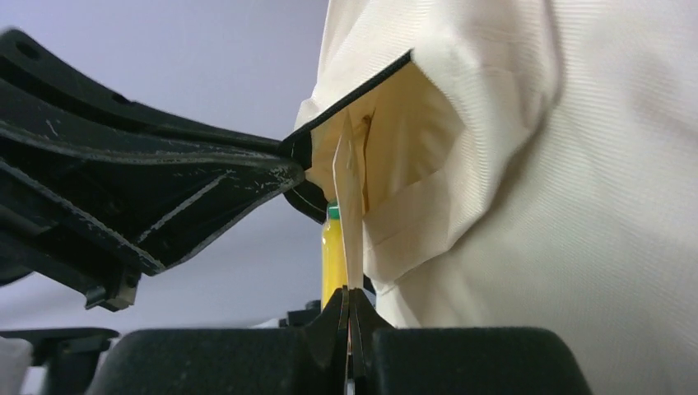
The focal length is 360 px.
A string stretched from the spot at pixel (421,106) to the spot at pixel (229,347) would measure 13.3 centimetres.
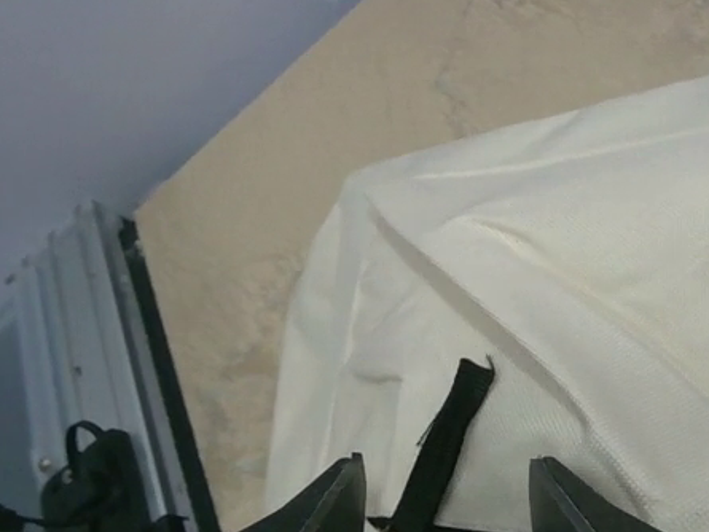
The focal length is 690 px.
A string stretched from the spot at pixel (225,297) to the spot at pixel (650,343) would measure 31.0 centimetres.
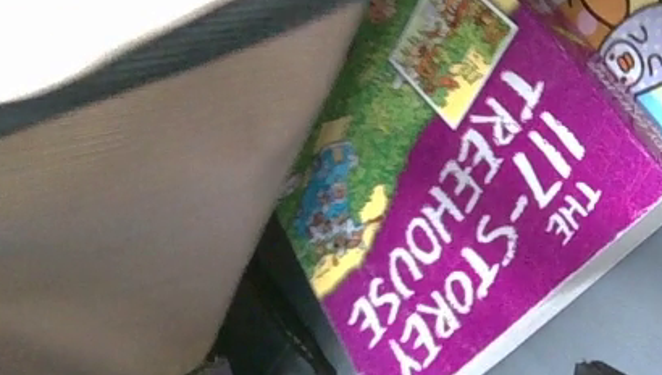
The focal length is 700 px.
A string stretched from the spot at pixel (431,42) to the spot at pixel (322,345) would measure 14.7 centimetres.
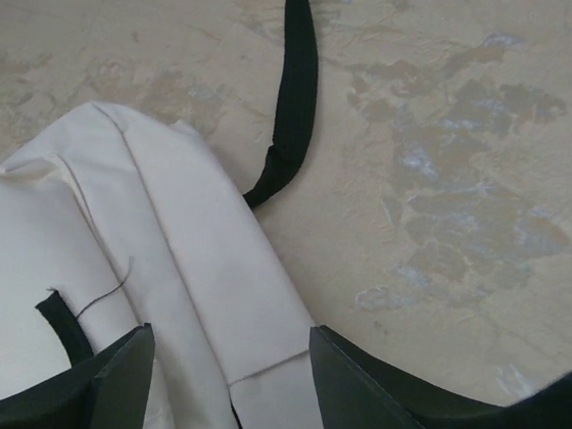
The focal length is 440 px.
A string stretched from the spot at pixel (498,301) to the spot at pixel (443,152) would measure 9.3 centimetres.
